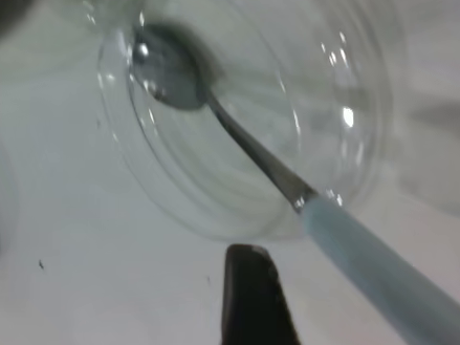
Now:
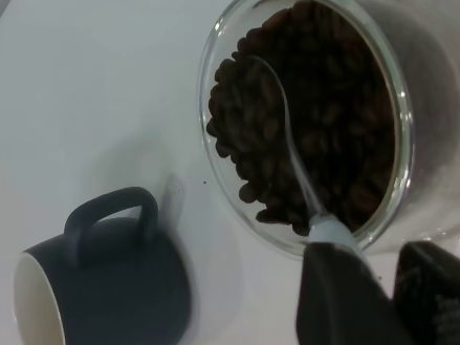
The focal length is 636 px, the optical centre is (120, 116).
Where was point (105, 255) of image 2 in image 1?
out of view
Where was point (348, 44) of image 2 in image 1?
out of view
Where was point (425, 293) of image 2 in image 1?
on the gripper
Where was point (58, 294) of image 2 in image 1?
out of view
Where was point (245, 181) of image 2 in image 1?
out of view
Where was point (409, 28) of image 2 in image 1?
out of view
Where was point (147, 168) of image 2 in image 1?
out of view
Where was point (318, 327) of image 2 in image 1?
on the gripper
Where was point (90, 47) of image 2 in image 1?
out of view
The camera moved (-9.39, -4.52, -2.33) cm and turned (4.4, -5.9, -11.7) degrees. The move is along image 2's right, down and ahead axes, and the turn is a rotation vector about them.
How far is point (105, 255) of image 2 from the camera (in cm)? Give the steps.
Match in image 1: out of view, so can't triangulate
Depth by eye ≈ 37.3 cm
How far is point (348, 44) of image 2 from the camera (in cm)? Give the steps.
Match in image 1: out of view, so can't triangulate
Depth by eye ≈ 18.4 cm
